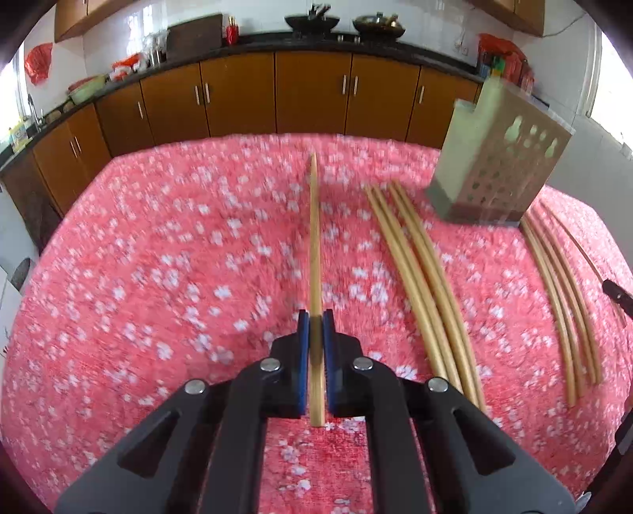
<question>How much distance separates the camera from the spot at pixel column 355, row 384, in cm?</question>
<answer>7.3</answer>
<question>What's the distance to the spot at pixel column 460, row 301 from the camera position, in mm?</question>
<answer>156</answer>
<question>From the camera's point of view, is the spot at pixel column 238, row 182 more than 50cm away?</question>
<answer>No.</answer>
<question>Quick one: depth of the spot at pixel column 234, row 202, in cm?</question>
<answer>21.0</answer>
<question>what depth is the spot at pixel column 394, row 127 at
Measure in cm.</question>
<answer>122.1</answer>
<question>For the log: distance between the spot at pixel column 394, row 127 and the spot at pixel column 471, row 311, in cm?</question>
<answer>138.2</answer>
